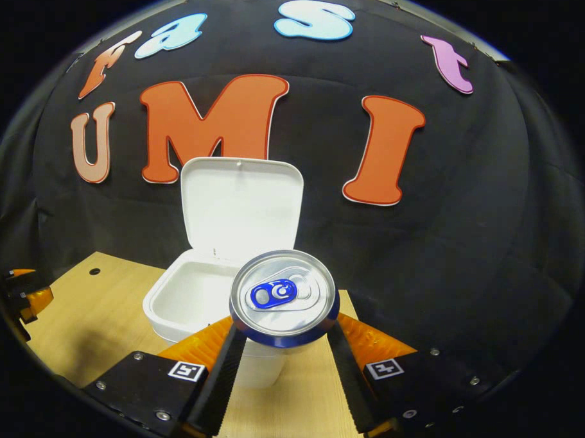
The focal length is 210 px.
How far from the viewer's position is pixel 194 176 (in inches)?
11.09

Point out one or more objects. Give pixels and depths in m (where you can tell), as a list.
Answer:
- pop can (283, 297): 0.096 m
- white garbage bin (205, 311)

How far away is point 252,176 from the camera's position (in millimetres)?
284

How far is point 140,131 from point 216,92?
0.722 feet

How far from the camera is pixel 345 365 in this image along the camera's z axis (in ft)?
0.247

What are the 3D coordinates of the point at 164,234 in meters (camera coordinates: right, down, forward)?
(-0.385, 0.049, 0.534)

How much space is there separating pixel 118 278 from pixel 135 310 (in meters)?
0.210

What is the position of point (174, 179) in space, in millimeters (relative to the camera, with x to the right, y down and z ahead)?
(-283, -111, 431)

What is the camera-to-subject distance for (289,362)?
35.0 cm

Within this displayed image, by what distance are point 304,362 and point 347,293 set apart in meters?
0.360

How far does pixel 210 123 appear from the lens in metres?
0.364

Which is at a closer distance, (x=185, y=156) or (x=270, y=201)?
(x=270, y=201)

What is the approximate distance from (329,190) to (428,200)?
283mm

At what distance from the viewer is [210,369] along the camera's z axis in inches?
2.62

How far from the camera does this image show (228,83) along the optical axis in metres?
0.317

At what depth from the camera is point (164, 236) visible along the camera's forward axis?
53.9 cm

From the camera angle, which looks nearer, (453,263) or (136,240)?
(453,263)

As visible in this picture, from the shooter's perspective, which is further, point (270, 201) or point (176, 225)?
point (176, 225)
